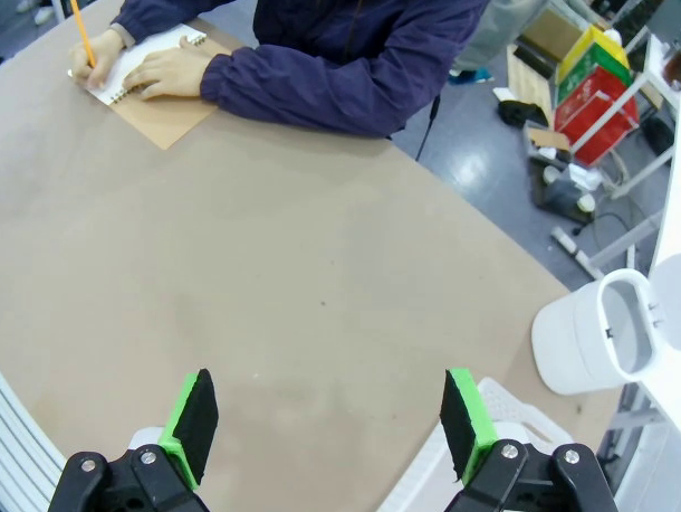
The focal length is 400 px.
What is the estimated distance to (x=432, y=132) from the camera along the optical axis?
5.848ft

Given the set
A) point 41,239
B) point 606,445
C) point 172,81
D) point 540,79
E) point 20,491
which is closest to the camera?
point 20,491

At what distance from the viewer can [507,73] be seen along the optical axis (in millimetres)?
2117

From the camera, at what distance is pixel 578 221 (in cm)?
176.9

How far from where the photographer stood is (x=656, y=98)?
1924mm

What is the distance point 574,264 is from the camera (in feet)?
5.51

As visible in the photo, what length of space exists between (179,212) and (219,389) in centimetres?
22.0

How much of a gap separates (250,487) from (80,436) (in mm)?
201

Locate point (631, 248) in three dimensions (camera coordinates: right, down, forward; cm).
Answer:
(154.8, -5.1, 177.8)

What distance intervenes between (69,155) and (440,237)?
535 millimetres

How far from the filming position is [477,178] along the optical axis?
1731mm

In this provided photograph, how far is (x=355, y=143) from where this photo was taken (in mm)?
566

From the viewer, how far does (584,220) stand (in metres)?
1.76

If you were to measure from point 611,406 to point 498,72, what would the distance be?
6.988ft

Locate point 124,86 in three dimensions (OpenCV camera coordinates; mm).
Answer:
(-324, -258, 517)

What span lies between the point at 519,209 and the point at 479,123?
49.0 centimetres

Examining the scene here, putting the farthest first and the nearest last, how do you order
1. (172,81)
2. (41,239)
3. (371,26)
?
1. (371,26)
2. (172,81)
3. (41,239)

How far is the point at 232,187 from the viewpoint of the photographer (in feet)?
1.66

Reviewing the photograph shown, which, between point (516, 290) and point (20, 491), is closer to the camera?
point (20, 491)

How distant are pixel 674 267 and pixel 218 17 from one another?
2.19 meters

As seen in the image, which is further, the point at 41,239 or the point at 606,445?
the point at 606,445

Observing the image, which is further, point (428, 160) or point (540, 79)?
point (540, 79)

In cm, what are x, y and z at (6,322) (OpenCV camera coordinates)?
(-41.8, 7.9, 38.0)
